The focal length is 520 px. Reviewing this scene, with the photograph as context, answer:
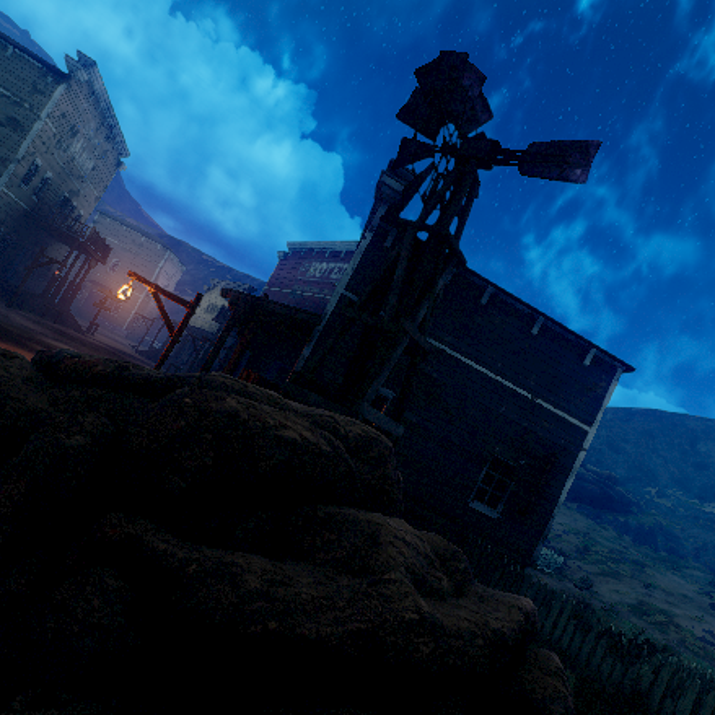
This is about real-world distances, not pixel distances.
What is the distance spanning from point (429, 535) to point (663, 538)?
1979 inches

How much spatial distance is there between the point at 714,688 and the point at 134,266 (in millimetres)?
63722

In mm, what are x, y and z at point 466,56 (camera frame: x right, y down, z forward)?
(1810, -4754, 8594)

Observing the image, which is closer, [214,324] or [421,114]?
[421,114]

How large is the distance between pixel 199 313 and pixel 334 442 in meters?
49.1

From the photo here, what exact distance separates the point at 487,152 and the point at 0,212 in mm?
28886

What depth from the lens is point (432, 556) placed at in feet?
9.24

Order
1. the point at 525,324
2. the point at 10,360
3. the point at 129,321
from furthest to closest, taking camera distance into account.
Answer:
the point at 129,321
the point at 525,324
the point at 10,360

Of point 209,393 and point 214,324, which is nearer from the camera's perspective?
point 209,393

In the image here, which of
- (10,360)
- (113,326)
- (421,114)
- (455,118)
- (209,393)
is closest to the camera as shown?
(209,393)

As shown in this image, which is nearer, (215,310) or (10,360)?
(10,360)

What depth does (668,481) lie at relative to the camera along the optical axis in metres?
57.2

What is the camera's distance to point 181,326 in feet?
44.0

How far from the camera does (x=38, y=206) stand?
108 ft

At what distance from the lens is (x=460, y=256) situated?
27.5ft

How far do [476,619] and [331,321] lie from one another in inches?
446

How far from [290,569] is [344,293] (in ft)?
37.3

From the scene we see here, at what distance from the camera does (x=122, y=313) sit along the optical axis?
61514 millimetres

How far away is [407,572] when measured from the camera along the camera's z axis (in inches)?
92.1

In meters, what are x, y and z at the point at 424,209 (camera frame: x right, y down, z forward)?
(1.14, -2.34, 8.53)

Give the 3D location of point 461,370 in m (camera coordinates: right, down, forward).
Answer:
(2.83, 0.38, 13.57)

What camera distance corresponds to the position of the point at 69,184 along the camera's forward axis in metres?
35.5

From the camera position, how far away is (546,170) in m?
7.98
